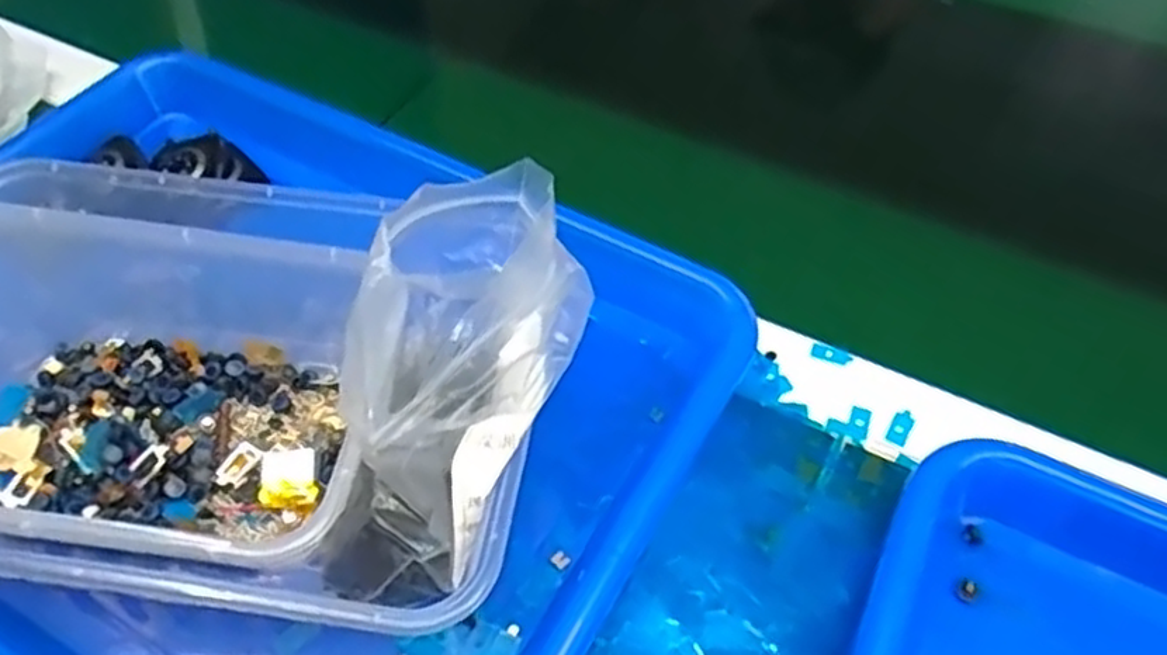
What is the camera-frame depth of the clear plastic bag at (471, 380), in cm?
27.4
